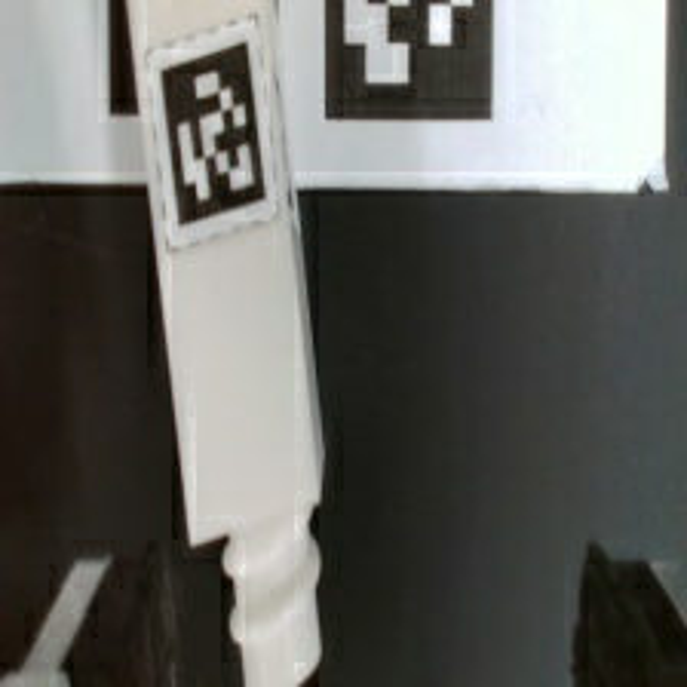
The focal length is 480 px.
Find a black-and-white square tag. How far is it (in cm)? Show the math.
Pixel: (213, 145)
Edge pixels: (157, 139), (267, 128)
Apparent size = sqrt((267 - 157)**2 + (139 - 128)**2) = 111 px
Actual size ~ 2.3 cm
Depth = focal length * actual size / apparent size = 480 * 2.3 / 111 = 9.9 cm
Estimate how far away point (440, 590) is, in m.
0.144
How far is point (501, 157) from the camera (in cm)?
14.1
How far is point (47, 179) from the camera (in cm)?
13.9
